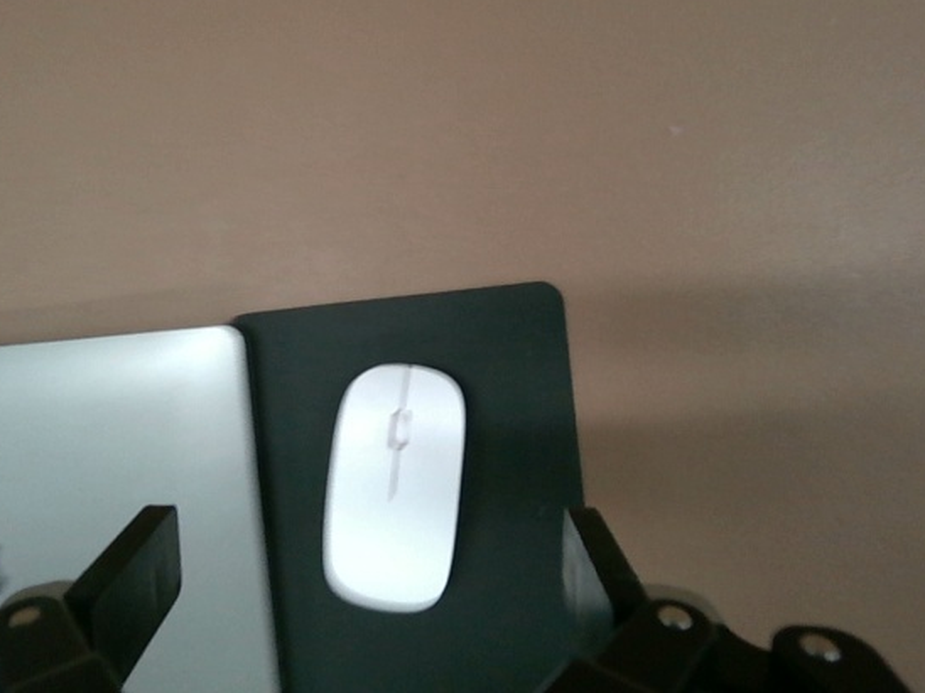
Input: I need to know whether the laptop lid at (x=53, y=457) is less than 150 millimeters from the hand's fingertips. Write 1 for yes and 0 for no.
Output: 0
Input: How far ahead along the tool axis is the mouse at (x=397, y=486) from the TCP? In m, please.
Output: ~0.133 meters
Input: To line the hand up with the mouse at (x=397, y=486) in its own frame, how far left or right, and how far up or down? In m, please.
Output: right by 0.003 meters / down by 0.037 meters
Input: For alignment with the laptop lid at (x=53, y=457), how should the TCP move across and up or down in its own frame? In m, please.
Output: left by 0.164 meters / down by 0.030 meters
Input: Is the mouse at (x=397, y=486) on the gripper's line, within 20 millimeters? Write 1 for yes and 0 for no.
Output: 0
